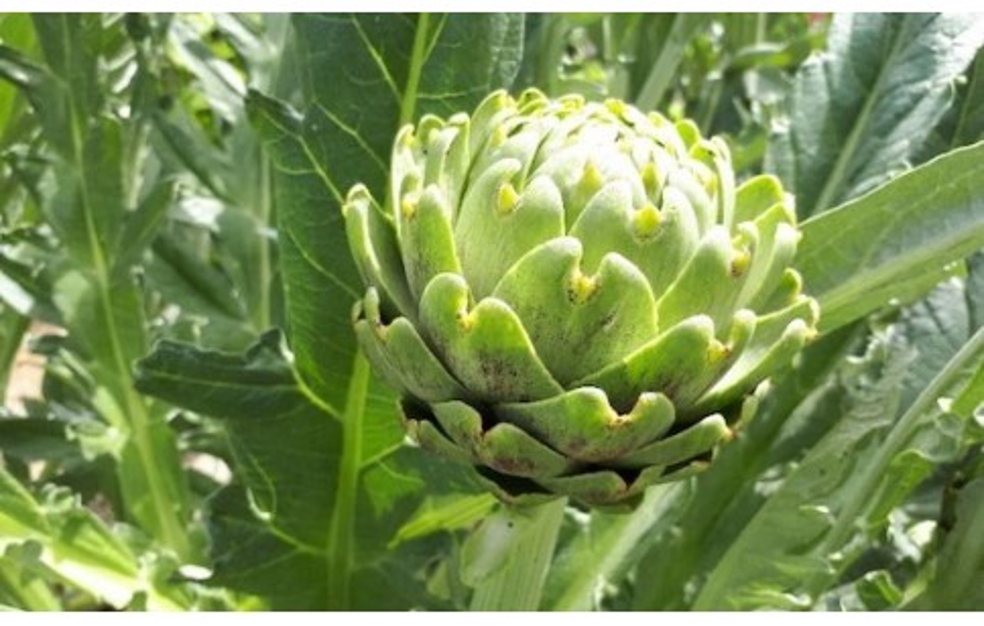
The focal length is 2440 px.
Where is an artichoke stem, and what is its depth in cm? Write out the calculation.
Pixel: (521, 559)
Edge pixels: (497, 610), (551, 501)
Apparent size = √((551 - 497)² + (610 - 501)²) = 122 px
Real size ≈ 3.1 cm
Distance = focal length · real size / apparent size = 2440 · 3.1 / 122 = 62.0 cm
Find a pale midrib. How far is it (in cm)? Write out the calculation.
Pixel: (358, 395)
Edge pixels: (330, 606), (423, 13)
Apparent size = √((423 - 330)² + (606 - 13)²) = 600 px
Real size ≈ 16.6 cm
Distance = focal length · real size / apparent size = 2440 · 16.6 / 600 = 67.5 cm
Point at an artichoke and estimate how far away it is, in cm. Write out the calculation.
Pixel: (576, 293)
Edge pixels: (352, 248), (808, 338)
Apparent size = √((808 - 352)² + (338 - 248)²) = 465 px
Real size ≈ 10.0 cm
Distance = focal length · real size / apparent size = 2440 · 10.0 / 465 = 52.5 cm
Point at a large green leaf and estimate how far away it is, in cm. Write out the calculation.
Pixel: (314, 190)
Edge pixels: (330, 604), (391, 15)
Apparent size = √((391 - 330)² + (604 - 15)²) = 592 px
Real size ≈ 15.5 cm
Distance = focal length · real size / apparent size = 2440 · 15.5 / 592 = 63.9 cm
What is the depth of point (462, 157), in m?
0.54
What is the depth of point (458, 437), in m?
0.53
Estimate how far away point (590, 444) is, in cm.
51.8
